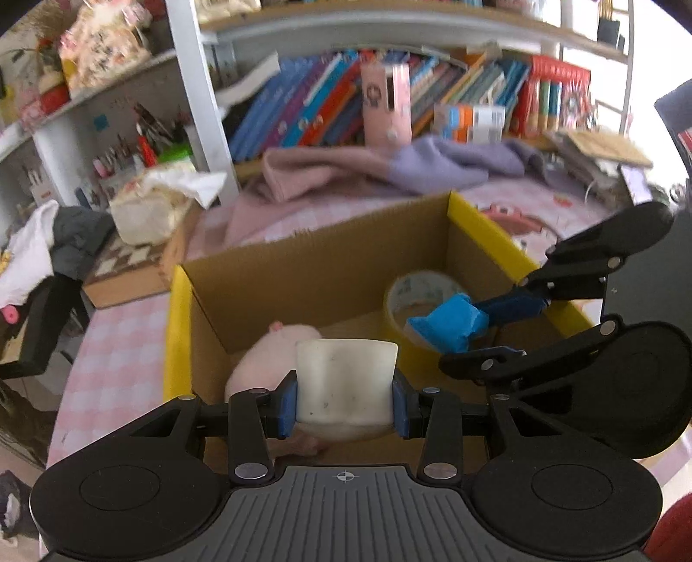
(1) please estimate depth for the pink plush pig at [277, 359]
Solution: 20.7 centimetres
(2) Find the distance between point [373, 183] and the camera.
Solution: 48.0 centimetres
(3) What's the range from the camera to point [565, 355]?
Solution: 10.0 centimetres
